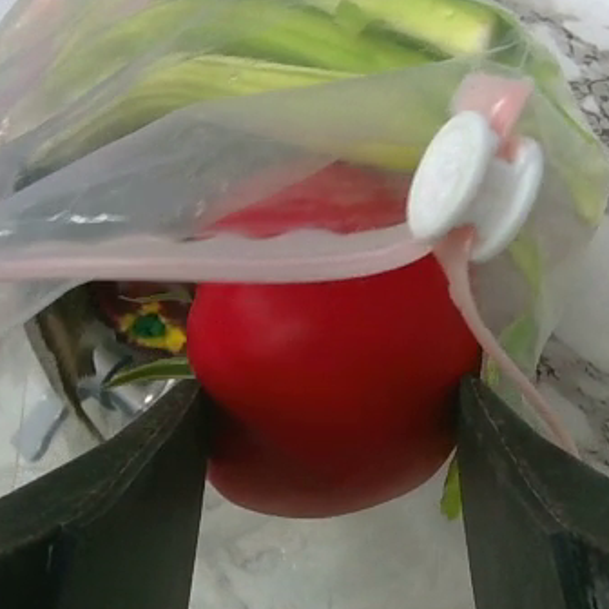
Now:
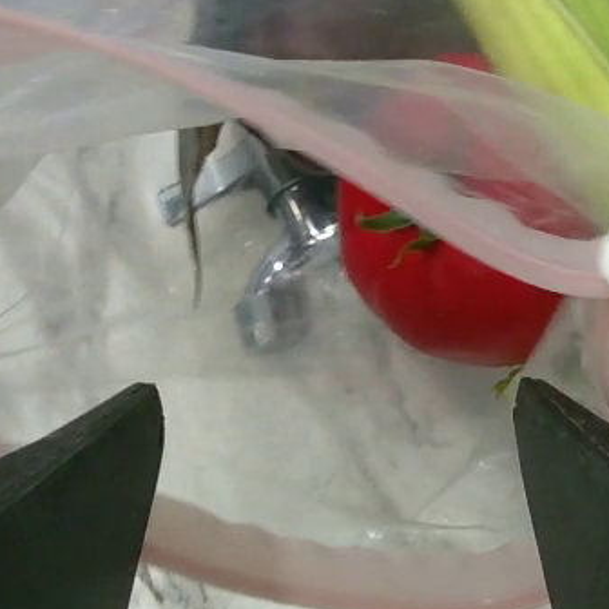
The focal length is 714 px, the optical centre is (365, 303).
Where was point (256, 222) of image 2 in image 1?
hidden
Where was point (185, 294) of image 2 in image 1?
hidden
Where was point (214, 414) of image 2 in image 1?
out of view
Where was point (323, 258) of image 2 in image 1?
hidden
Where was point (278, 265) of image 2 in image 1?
hidden
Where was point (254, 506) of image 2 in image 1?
out of view
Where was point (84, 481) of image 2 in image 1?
on the gripper
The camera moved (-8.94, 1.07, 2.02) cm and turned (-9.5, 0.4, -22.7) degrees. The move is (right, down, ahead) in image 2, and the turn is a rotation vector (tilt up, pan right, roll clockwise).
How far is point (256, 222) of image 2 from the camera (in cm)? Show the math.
In image 1: hidden, so can't triangulate
Depth ≈ 29.4 cm
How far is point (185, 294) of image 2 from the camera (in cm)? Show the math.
In image 1: hidden, so can't triangulate
Depth ≈ 30.0 cm
